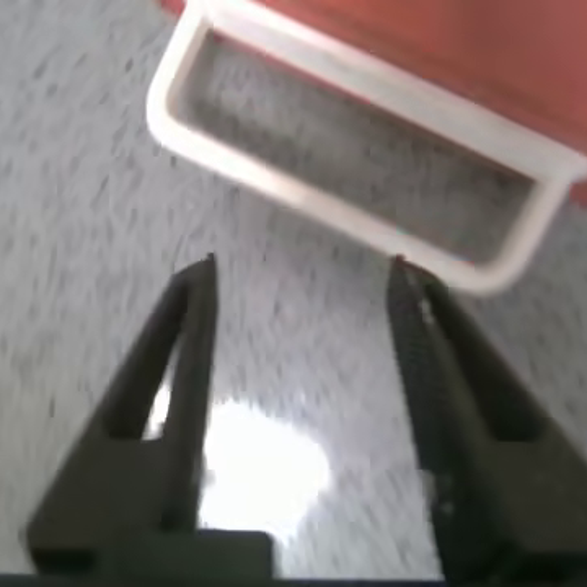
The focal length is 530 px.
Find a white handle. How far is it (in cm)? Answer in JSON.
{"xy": [568, 165], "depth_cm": 16.8}
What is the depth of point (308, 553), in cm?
24.3
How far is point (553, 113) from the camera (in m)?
0.147
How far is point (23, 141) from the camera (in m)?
0.245
